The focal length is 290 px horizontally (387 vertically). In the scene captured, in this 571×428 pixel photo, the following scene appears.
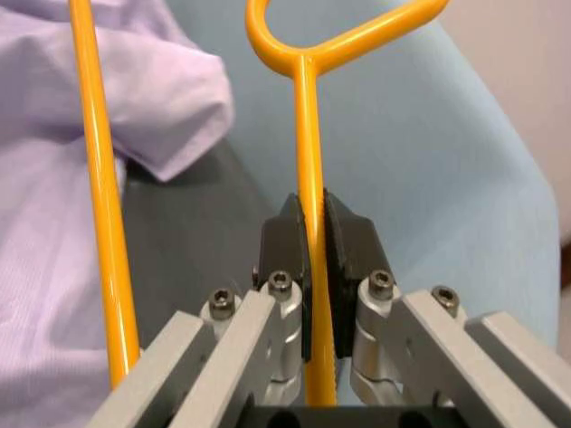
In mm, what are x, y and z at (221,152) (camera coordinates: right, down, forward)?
(-122, -87, 558)

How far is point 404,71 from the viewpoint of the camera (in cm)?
42.5

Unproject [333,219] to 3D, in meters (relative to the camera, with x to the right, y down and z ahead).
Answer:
(0.018, 0.002, 0.113)

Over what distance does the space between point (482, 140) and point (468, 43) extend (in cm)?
14.5

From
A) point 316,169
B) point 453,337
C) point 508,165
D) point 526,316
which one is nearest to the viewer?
point 453,337

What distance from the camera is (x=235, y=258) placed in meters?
0.433

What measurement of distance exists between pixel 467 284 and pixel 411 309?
0.868 ft

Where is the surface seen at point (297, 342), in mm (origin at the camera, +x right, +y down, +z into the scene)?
(3, 28, 86)

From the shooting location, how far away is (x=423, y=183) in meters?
0.456

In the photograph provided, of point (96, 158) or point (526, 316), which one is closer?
point (96, 158)

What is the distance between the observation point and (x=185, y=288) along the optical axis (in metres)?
0.360

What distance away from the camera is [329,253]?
111 millimetres

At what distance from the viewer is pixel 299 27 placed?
45.9cm

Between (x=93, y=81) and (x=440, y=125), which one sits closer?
(x=93, y=81)

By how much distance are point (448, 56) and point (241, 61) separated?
12.75 inches

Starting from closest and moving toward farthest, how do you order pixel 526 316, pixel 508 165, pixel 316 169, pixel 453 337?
pixel 453 337 < pixel 316 169 < pixel 526 316 < pixel 508 165

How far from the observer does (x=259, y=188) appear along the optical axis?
1.868 ft

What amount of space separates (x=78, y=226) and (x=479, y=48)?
582 millimetres

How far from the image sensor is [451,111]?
1.381 ft

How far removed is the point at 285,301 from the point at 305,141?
0.070 m

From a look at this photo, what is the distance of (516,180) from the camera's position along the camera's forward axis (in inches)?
14.28

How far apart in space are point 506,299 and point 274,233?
0.883ft

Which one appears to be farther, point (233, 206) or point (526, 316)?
point (233, 206)
